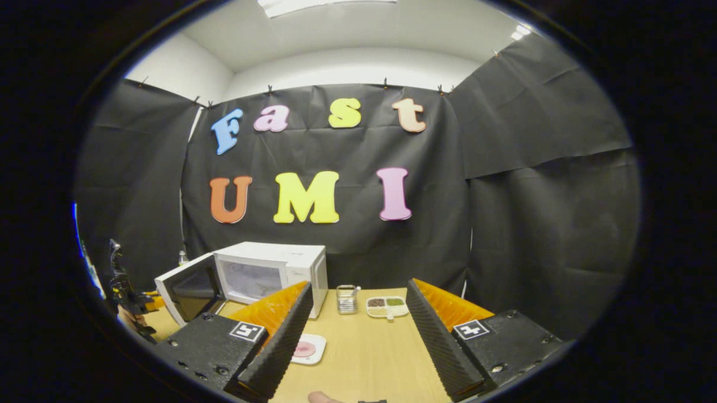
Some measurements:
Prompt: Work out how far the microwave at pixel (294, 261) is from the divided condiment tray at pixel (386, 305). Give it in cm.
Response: Straight-line distance, the microwave at pixel (294, 261) to the divided condiment tray at pixel (386, 305): 41 cm.

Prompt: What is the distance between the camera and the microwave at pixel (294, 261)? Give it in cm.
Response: The z-distance from the camera to the microwave at pixel (294, 261) is 58 cm.

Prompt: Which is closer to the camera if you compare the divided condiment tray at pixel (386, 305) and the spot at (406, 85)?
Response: Comparing the divided condiment tray at pixel (386, 305) and the spot at (406, 85), the smaller distance from the camera belongs to the divided condiment tray at pixel (386, 305).

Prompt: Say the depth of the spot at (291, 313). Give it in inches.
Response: From where the picture was taken, the spot at (291, 313) is about 3 in away.

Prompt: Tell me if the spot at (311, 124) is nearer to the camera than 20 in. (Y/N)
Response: N

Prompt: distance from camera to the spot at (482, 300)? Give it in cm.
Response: The spot at (482, 300) sits 72 cm from the camera.

